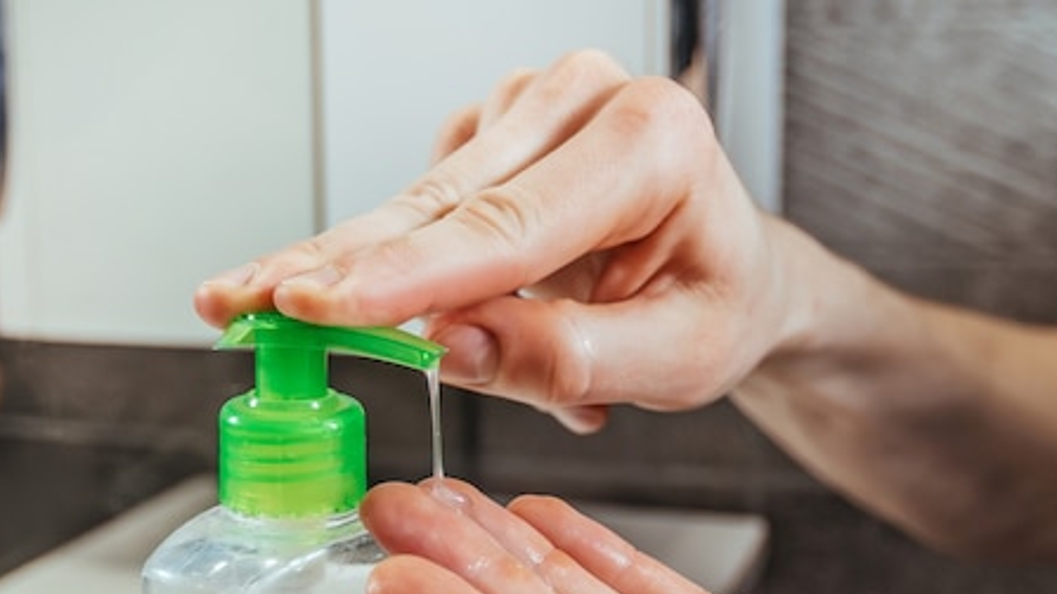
The depth of the green bottle cap near <301, 415> is 529 mm.
Along the camera's viewing axis, the spot at <741, 235> is 678 mm out.
From the viewpoint of this photo, the spot at <147, 183> is 777 mm away.
From the lens, the spot at <29, 254> is about 716 mm away.
The estimated depth of the spot at <10, 55> from the camera is 695 mm.
